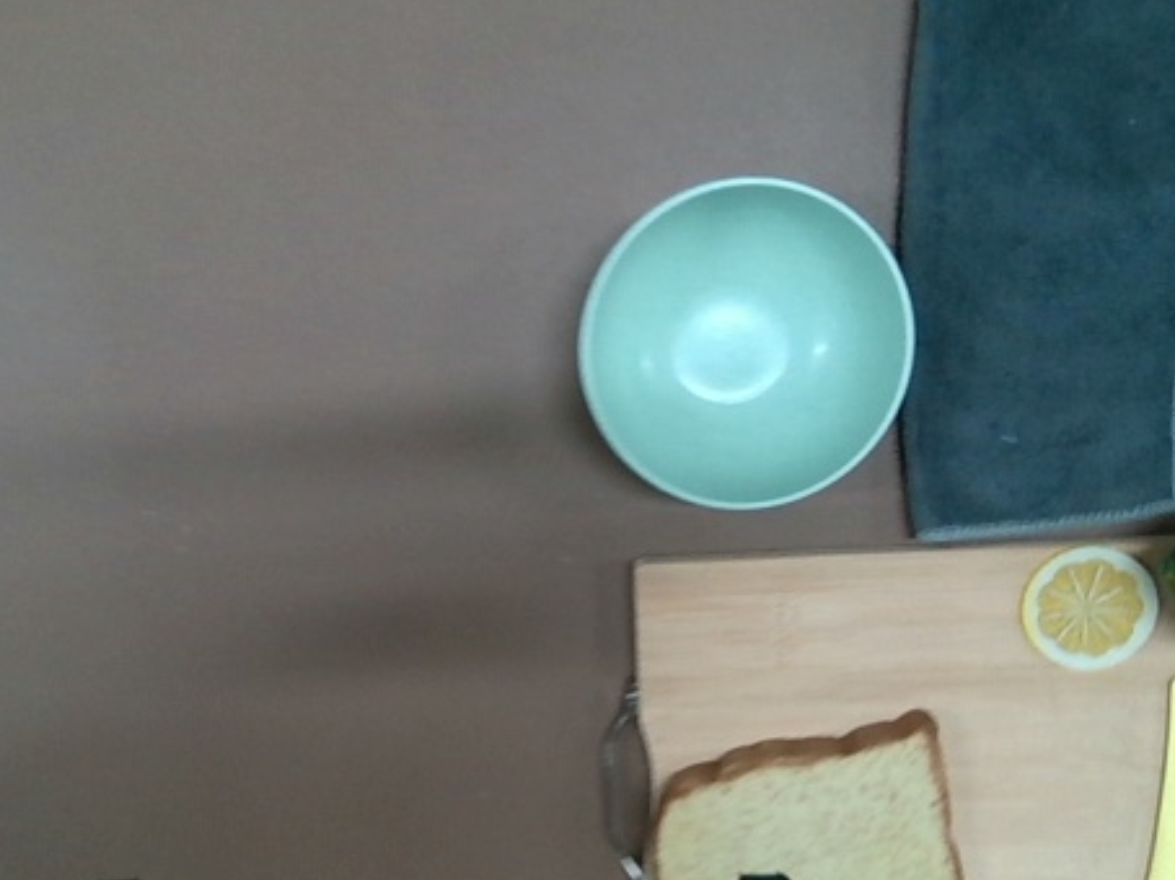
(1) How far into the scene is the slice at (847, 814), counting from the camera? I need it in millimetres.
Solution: 468
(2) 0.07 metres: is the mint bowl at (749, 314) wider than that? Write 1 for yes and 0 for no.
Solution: 1
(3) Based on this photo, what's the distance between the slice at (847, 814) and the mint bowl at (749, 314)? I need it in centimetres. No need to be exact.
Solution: 24
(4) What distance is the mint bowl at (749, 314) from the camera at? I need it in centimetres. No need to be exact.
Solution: 44
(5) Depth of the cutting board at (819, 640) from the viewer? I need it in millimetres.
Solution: 470
